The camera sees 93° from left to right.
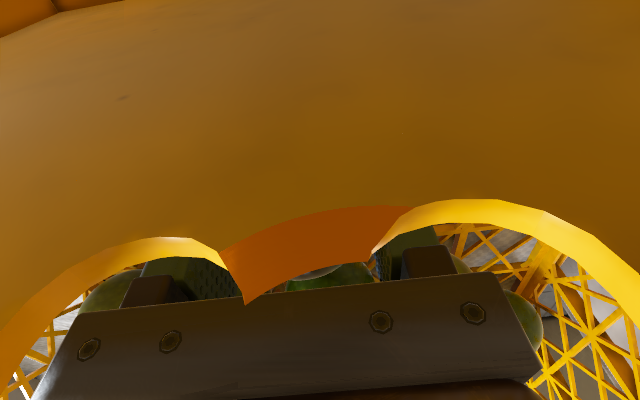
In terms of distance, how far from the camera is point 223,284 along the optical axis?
10.7 centimetres

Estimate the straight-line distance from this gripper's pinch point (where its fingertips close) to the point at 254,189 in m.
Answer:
0.109

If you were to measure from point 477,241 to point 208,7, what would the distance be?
0.687 feet

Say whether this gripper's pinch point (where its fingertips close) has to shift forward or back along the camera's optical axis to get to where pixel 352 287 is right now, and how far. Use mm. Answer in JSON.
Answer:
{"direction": "back", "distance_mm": 65}

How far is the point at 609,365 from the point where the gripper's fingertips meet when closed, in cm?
21.0

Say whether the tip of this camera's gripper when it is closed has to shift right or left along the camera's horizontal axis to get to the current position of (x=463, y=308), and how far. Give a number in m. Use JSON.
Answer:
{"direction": "right", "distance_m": 0.037}

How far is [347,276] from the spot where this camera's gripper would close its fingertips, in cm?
7.0

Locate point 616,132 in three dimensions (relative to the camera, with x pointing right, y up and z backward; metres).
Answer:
(0.021, 0.005, -0.021)

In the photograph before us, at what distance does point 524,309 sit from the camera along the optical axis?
22.0cm

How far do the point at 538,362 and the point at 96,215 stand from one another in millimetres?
67

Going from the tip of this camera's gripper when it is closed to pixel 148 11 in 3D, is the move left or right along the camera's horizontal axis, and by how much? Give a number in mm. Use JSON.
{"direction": "left", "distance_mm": 39}

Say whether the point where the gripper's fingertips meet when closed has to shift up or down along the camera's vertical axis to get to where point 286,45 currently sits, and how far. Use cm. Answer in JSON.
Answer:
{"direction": "up", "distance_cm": 1.9}

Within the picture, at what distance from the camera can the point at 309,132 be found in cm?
2.7

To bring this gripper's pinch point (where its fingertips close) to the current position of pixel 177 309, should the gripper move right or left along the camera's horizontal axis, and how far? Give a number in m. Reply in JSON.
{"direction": "left", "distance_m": 0.023}

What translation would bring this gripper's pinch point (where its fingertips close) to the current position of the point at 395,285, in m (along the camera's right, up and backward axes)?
(0.025, -0.023, 0.066)

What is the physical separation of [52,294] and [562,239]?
0.031m

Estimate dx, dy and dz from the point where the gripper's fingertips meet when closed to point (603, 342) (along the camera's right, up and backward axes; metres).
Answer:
(0.176, -0.089, -0.049)

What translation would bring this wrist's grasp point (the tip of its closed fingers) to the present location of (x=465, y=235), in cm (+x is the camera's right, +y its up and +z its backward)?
(10.6, -2.8, -7.2)

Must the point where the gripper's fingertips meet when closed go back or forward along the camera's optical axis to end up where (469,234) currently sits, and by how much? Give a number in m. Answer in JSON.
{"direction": "forward", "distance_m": 0.082}

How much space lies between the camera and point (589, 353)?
1.505 metres
